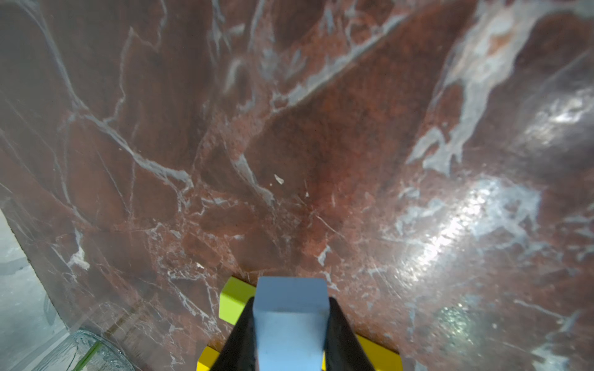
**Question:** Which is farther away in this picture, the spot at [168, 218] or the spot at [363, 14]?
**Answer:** I'd go with the spot at [168, 218].

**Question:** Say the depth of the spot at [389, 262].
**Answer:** It's 0.108 m away.

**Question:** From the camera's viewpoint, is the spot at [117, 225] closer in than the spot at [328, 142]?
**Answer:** no

